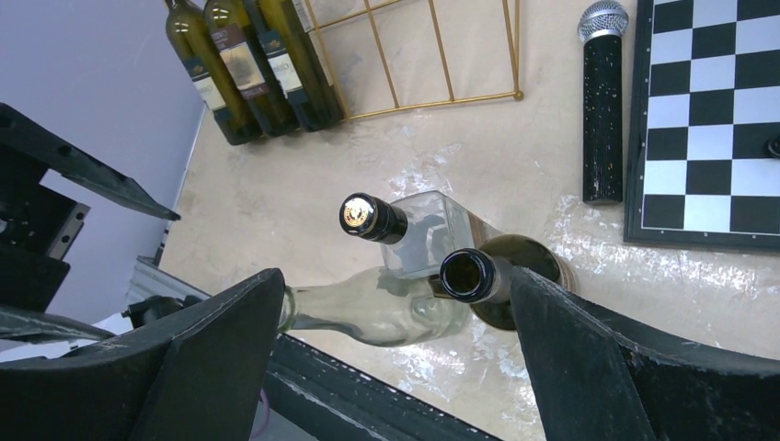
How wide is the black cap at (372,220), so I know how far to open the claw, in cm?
The black cap at (372,220) has a width of 3 cm.
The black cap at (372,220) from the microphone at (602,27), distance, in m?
The distance separating the black cap at (372,220) and the microphone at (602,27) is roughly 0.37 m.
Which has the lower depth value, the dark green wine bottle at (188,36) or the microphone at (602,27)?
When the dark green wine bottle at (188,36) and the microphone at (602,27) are compared by distance to the camera, the closer is the microphone.
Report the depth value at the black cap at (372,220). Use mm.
The black cap at (372,220) is at a depth of 256 mm.
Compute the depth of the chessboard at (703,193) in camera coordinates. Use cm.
The range from the camera to the chessboard at (703,193) is 39 cm.
